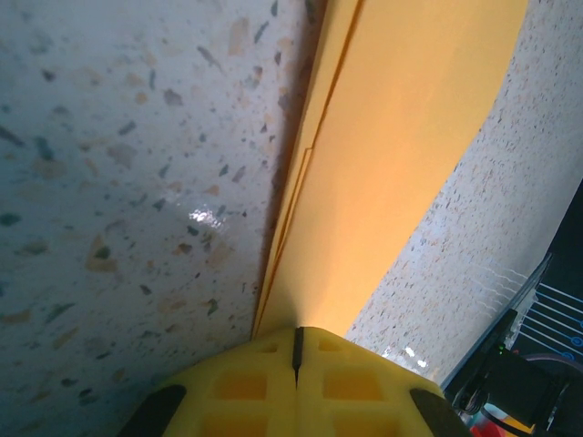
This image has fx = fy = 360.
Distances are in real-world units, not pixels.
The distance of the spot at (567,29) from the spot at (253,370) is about 206 millimetres.
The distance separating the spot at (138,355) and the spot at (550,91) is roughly 227 millimetres.
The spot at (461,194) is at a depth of 148 millimetres.
